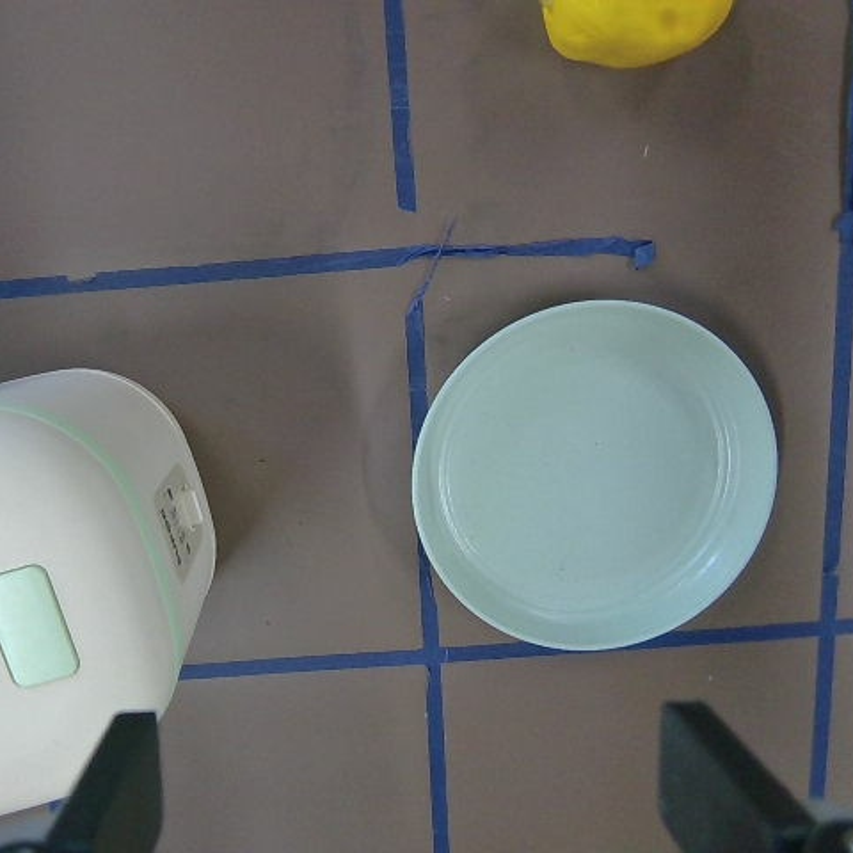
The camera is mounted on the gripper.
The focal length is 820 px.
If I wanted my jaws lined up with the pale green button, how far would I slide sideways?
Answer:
Left: 5.1 inches
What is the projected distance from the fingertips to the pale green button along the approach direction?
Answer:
5.4 inches
